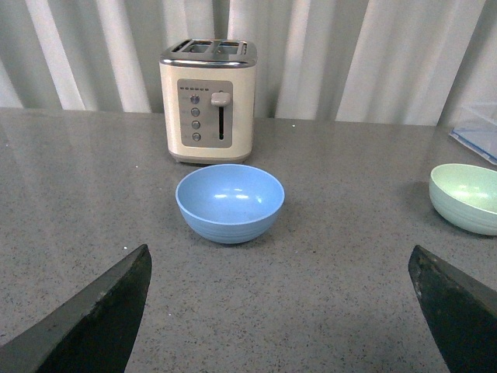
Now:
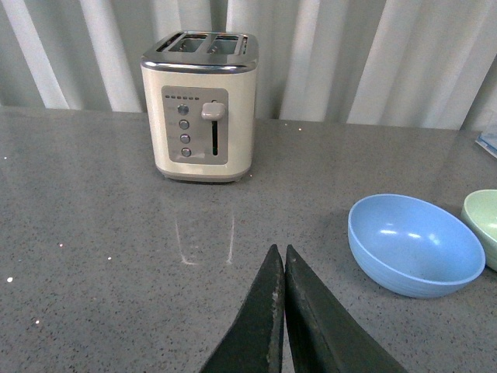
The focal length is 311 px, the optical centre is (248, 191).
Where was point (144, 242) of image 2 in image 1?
[162, 209]
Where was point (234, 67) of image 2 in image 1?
[238, 63]
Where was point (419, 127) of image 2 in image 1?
[400, 124]
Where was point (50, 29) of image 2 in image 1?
[73, 38]
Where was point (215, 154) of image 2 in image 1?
[221, 138]
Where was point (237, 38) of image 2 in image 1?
[237, 44]
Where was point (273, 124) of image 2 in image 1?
[270, 122]
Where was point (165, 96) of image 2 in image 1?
[179, 88]
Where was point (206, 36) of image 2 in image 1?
[211, 43]
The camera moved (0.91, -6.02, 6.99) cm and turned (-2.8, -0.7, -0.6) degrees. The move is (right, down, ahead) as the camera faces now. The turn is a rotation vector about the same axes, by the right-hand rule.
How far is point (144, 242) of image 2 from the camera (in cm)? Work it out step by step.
Same point in image 1: (162, 209)
Lens distortion: small
Without the rotation = (162, 209) rotated by (2.8, 0.7, 0.6) degrees = (166, 193)
Shift in y = 193 - 242 = -49 px
Pixels from centre = 193 - 191 = 2 px
Depth = (focal length * move down - pixels from centre * move ahead) / shift = (311 * (-6.02) - 2 * 6.99) / (-49) = (-1872.22 - 13.98) / (-49) = -1886.2 / (-49) = 38.5 cm
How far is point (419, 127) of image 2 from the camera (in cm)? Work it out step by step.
Same point in image 1: (400, 124)
Lens distortion: small
Without the rotation = (400, 124) rotated by (2.8, 0.7, 0.6) degrees = (407, 109)
Shift in y = 109 - 127 = -18 px
Pixels from centre = 109 - 191 = -82 px
Depth = (focal length * move down - pixels from centre * move ahead) / shift = (311 * (-6.02) - (-82) * 6.99) / (-18) = (-1872.22 - (-573.18)) / (-18) = -1299.04 / (-18) = 72.2 cm
